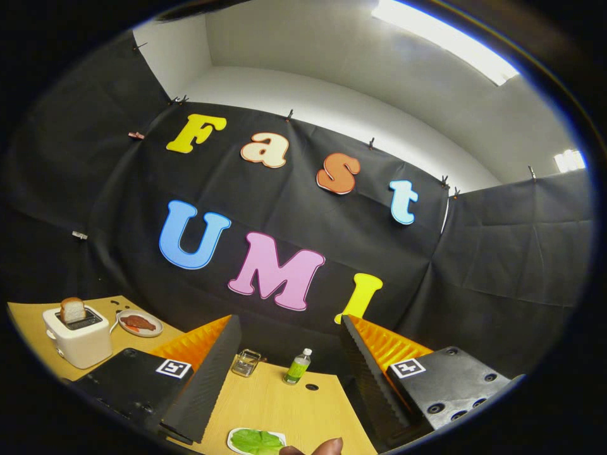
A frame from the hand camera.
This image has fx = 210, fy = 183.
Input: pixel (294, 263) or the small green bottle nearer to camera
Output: the small green bottle
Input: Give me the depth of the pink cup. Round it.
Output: I don't see a pink cup.
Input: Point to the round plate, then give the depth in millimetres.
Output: (140, 323), 529 mm
